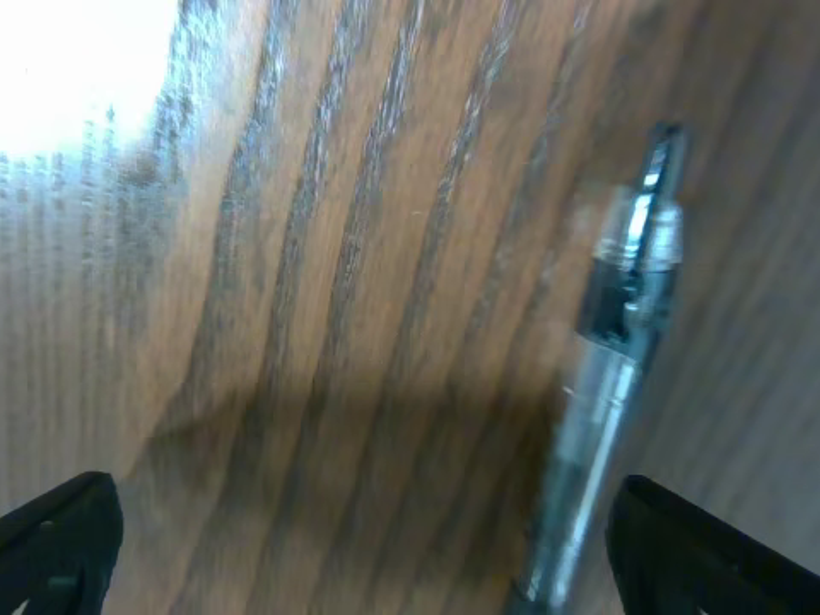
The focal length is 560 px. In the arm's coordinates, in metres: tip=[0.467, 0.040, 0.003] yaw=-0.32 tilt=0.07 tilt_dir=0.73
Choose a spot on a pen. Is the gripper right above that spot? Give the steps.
Pen: at (609, 369)
Where the gripper would land: (353, 458)
Offset right in the image ≈ 0.045 m
Offset up in the image ≈ 0.021 m
Image right, in the arm's axes = (cos(yaw), sin(yaw)) = (cos(-0.32), sin(-0.32)) = (0.949, -0.315)
Image up, in the arm's axes = (-sin(yaw), cos(yaw)) = (0.315, 0.949)
Move = offset right · image right + offset up · image up = 0.045 · (0.949, -0.315) + 0.021 · (0.315, 0.949) = (0.049, 0.006) m
Target = tip + move = (0.467, 0.040) + (0.049, 0.006) = (0.516, 0.046) m
Distance to move = √(0.049² + 0.006²) = 0.049 m
Lined up (within 0.02 m)? 0.049 ≥ 0.02, so no
